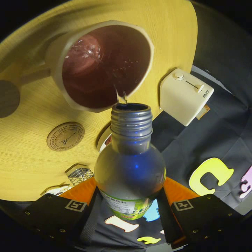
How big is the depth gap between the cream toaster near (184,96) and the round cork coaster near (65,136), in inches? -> 2.5
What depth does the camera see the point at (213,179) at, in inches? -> 19.7
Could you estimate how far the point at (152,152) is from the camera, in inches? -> 3.4
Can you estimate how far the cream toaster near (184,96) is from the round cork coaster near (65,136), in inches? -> 14.5
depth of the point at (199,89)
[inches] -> 11.9
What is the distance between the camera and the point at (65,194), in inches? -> 3.2
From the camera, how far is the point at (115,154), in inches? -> 3.3
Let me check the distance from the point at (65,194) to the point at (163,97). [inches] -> 17.5
